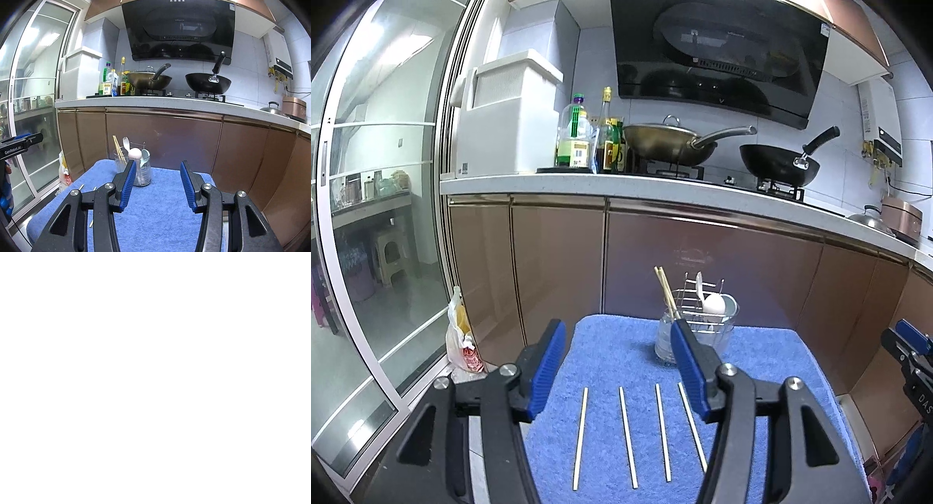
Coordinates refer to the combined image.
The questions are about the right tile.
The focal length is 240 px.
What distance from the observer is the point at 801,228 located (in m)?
0.44

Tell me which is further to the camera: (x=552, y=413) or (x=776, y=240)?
(x=776, y=240)

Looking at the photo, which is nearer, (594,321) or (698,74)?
(594,321)

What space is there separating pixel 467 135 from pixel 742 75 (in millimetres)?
1006

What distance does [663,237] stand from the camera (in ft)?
1.70

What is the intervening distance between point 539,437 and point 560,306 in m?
0.39

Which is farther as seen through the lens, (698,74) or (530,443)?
(698,74)

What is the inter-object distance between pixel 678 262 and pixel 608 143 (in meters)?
0.51

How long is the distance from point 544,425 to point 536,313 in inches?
15.90

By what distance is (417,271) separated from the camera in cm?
70.9

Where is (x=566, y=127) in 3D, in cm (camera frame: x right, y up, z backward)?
(-16.6, 41.9, -65.3)

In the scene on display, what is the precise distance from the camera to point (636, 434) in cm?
28.9

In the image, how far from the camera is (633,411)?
332mm

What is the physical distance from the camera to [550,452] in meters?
0.24

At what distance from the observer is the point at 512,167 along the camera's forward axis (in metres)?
0.52

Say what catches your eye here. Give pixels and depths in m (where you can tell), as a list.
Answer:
- plastic bag (461, 342): 0.753 m
- glass sliding door (369, 232)
- metal holder (715, 330): 0.400 m
- blue towel (622, 348): 0.482 m

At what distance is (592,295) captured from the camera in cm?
60.0

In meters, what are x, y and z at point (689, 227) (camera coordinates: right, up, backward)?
(0.152, 0.072, -0.498)
